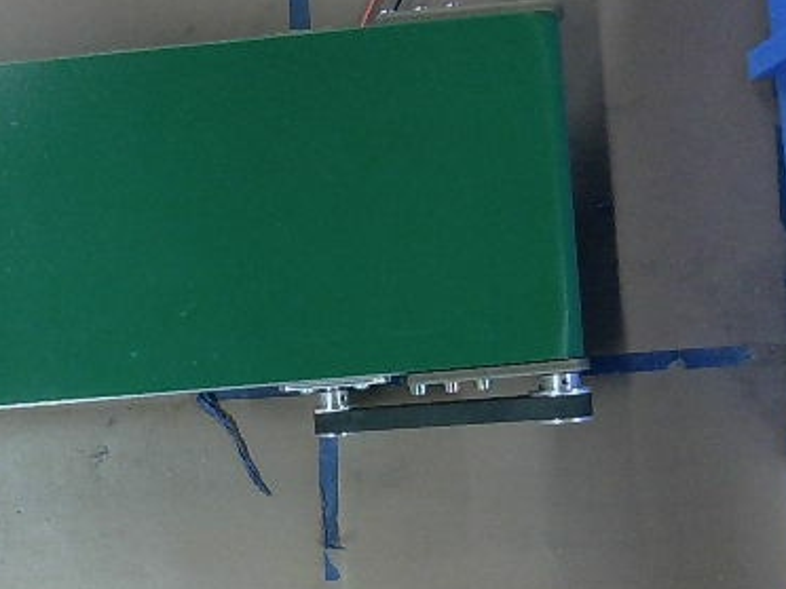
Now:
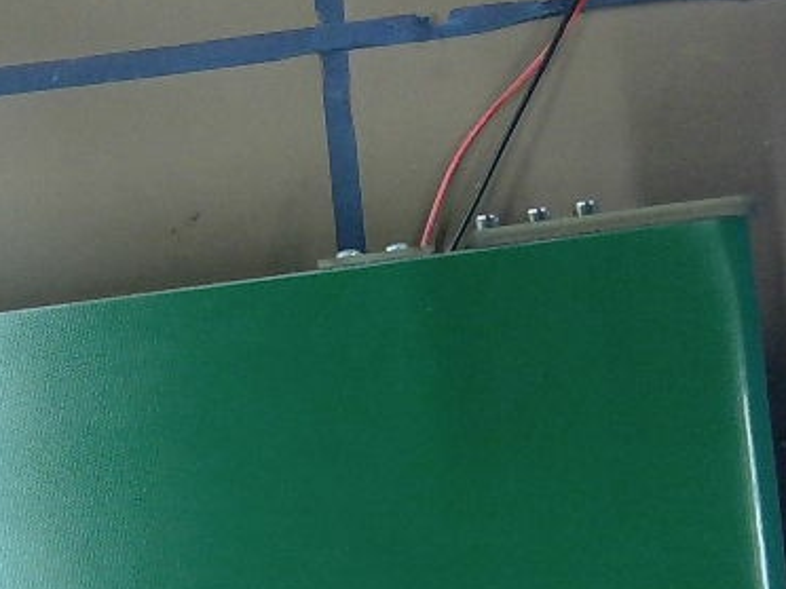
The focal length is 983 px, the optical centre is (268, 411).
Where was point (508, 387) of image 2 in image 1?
[397, 119]
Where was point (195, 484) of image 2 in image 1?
[187, 179]
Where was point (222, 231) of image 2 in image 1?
[211, 40]
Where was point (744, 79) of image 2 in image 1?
out of view
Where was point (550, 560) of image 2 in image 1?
[420, 236]
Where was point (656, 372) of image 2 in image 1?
[493, 112]
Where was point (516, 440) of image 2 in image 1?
[401, 155]
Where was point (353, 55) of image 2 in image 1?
out of view
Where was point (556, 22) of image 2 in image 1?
out of view
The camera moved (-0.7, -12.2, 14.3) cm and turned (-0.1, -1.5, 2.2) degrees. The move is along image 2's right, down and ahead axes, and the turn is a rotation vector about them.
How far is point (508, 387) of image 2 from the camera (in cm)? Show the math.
Match in image 1: (397, 119)
Lens distortion: small
Corrected for the turn = (397, 119) rotated by (0.1, 1.5, -2.2) degrees = (412, 111)
Shift in y = 111 - 387 = -276 px
Pixels from centre = 111 - 411 = -300 px
Depth = (focal length * move down - pixels from centre * move ahead) / shift = (983 * (-12.2) - (-300) * 14.3) / (-276) = (-11992.6 - (-4290)) / (-276) = -7702.6 / (-276) = 27.9 cm
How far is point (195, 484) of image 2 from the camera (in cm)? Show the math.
Match in image 1: (187, 179)
Lens distortion: small
Corrected for the turn = (187, 179) rotated by (0.1, 1.5, -2.2) degrees = (204, 180)
Shift in y = 180 - 484 = -304 px
Pixels from centre = 180 - 411 = -231 px
Depth = (focal length * move down - pixels from centre * move ahead) / shift = (983 * (-12.2) - (-231) * 14.3) / (-304) = (-11992.6 - (-3303.3)) / (-304) = -8689.3 / (-304) = 28.6 cm
